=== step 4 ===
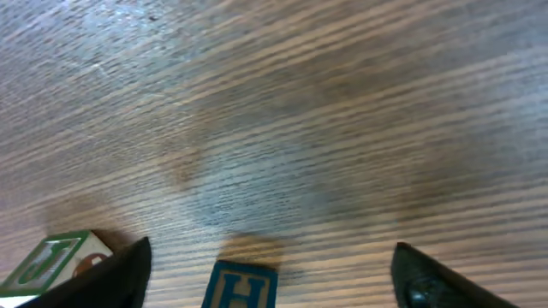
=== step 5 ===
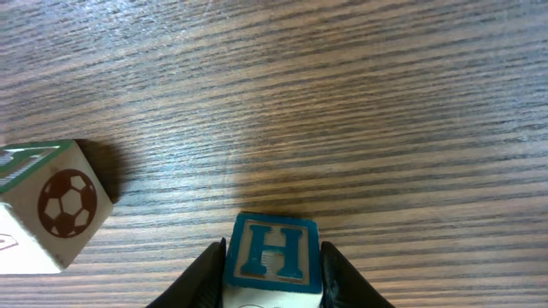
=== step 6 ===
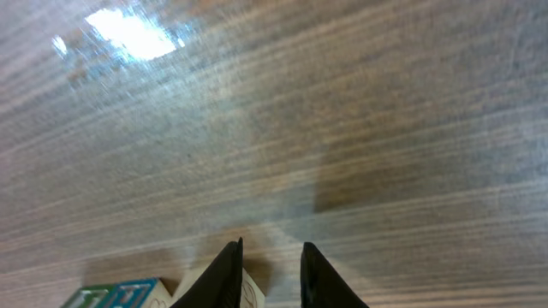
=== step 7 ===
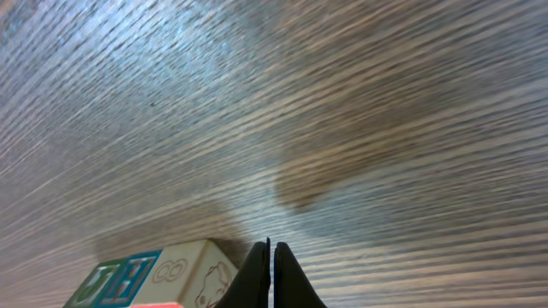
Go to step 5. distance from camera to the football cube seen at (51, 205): 8.2cm
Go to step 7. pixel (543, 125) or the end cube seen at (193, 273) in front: pixel (543, 125)
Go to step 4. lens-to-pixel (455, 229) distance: 10.1cm
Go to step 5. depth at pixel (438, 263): 11.2cm
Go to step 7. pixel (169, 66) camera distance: 8.1cm
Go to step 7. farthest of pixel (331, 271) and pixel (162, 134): pixel (331, 271)
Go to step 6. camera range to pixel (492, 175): 9.1cm
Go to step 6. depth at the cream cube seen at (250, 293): 12.8cm
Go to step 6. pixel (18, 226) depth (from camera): 15.3cm
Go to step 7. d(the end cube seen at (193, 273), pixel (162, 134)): 5.8cm
